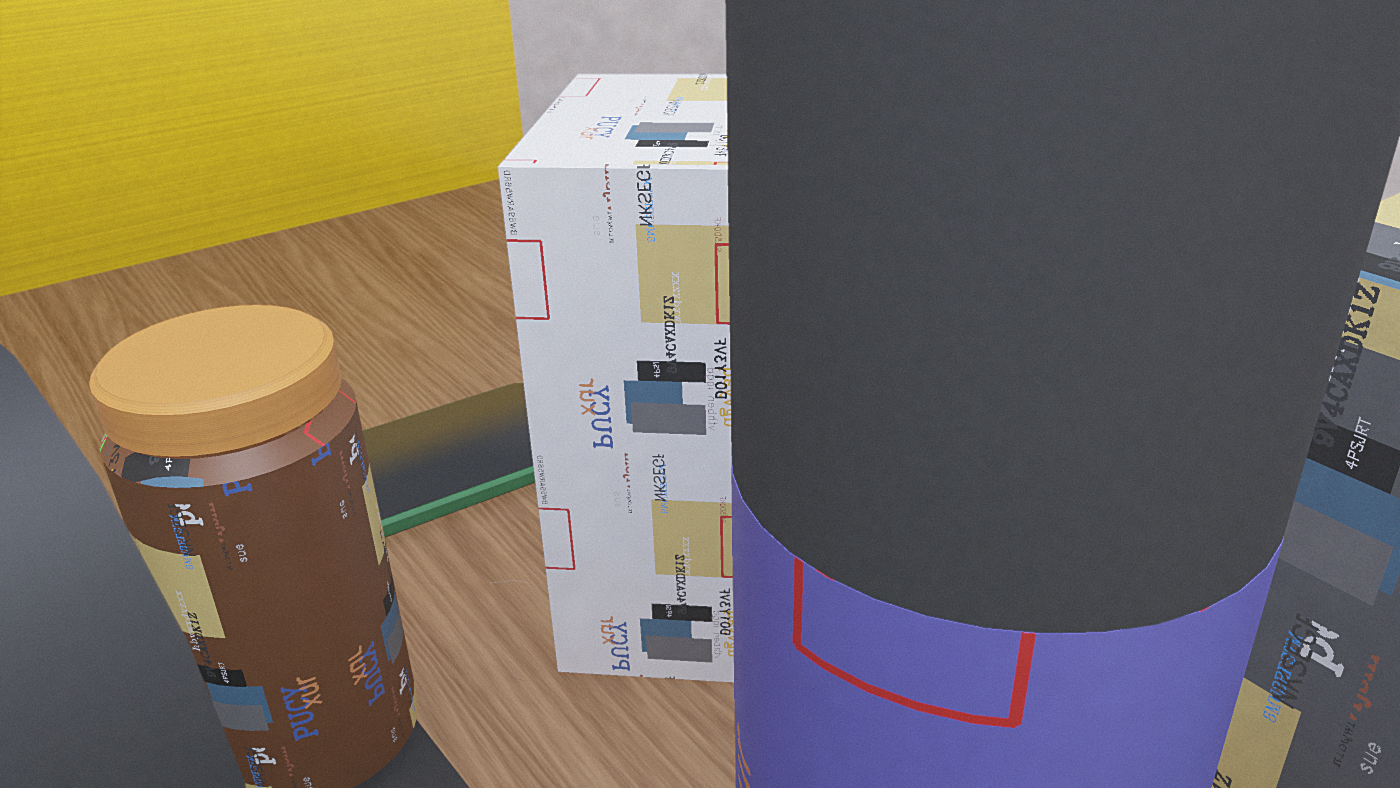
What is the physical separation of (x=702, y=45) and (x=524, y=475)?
2.550m

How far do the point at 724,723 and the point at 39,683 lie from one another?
276 mm

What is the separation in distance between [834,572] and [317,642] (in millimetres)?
180

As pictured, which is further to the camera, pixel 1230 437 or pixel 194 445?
pixel 194 445

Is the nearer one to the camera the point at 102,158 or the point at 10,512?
the point at 10,512

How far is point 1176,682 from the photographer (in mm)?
155

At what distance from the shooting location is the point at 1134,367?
126 millimetres

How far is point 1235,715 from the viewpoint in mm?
289

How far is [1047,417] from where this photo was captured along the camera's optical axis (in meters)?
0.130

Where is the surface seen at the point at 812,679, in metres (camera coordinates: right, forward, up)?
(0.017, 0.169, -0.044)

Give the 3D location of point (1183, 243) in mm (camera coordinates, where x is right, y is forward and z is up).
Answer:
(52, 119, 16)

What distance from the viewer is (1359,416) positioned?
9.35 inches

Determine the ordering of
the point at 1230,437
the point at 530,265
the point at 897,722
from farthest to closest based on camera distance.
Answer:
1. the point at 530,265
2. the point at 897,722
3. the point at 1230,437

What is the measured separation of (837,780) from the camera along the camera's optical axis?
0.174m

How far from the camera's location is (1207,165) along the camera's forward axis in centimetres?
11.5

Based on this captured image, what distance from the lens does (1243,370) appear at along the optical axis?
0.425ft

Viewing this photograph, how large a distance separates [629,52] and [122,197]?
236.1cm
